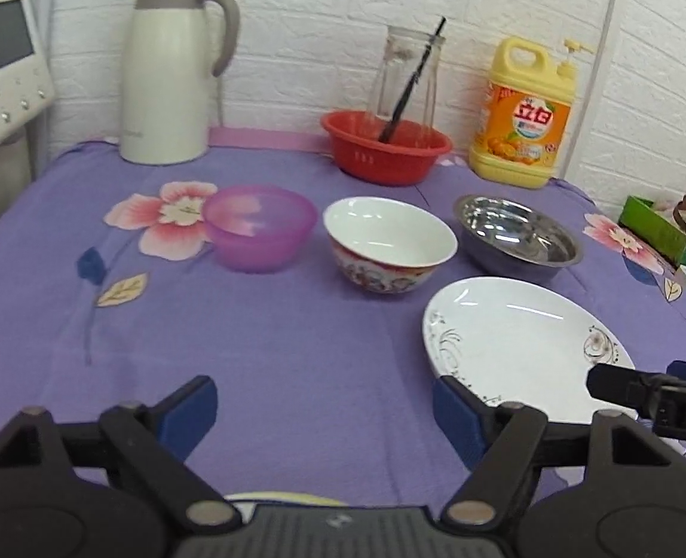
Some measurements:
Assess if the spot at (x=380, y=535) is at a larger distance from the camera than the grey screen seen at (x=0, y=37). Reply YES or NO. NO
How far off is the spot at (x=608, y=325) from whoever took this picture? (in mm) Roughly 391 mm from the viewpoint.
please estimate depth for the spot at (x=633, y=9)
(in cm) I'd say 61.9 cm.
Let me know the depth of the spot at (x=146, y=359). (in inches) Depth: 10.8 in.
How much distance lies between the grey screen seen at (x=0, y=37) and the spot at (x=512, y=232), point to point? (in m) Around 0.696 m, point to point.
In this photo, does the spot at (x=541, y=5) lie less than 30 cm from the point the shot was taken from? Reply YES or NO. NO
